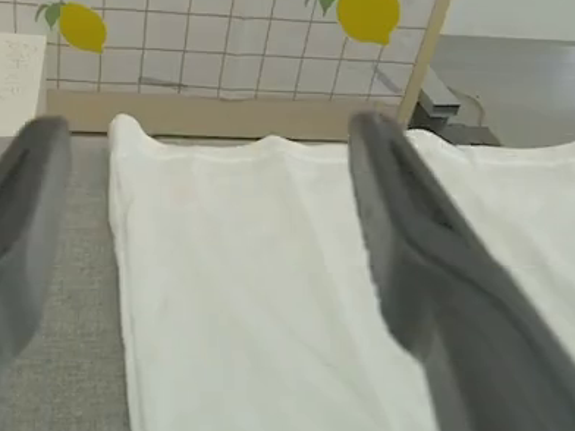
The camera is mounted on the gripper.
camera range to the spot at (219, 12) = 32 inches
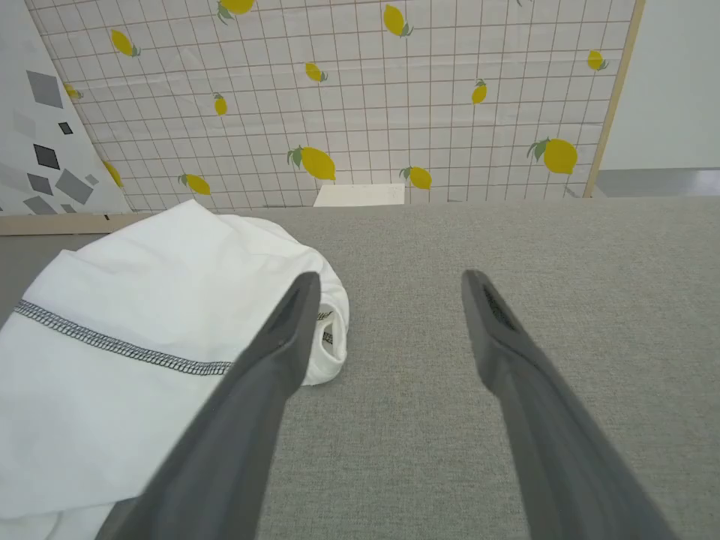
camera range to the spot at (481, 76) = 30 inches
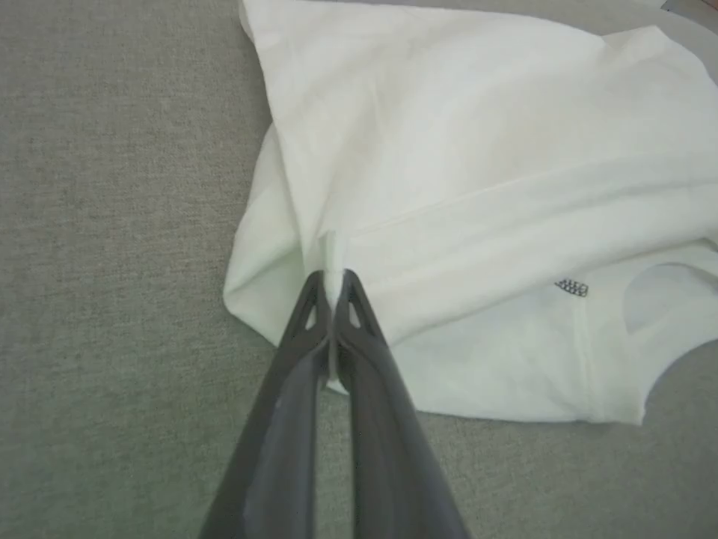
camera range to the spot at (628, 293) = 9 inches
